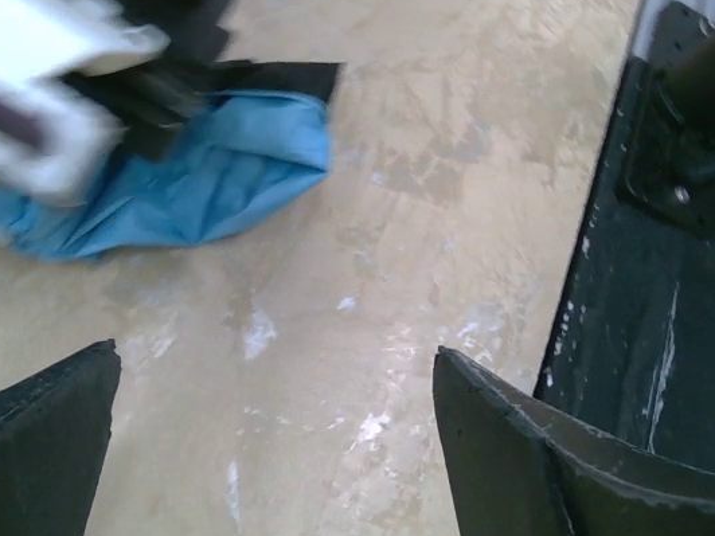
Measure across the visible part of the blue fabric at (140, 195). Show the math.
Physical size ≈ 14.7 cm
Edge pixels: (7, 245), (326, 128)
Size in pixels = sqrt((326 - 7)^2 + (245 - 128)^2) = 340 px
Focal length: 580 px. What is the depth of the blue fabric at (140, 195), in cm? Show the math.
Depth = focal length * physical size / size in pixels = 580 * 14.7 / 340 = 25.1 cm
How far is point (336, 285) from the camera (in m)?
0.291
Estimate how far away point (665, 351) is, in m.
0.320
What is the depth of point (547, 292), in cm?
32.2
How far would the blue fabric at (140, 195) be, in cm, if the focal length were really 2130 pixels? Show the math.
Depth = focal length * physical size / size in pixels = 2130 * 14.7 / 340 = 92.1 cm
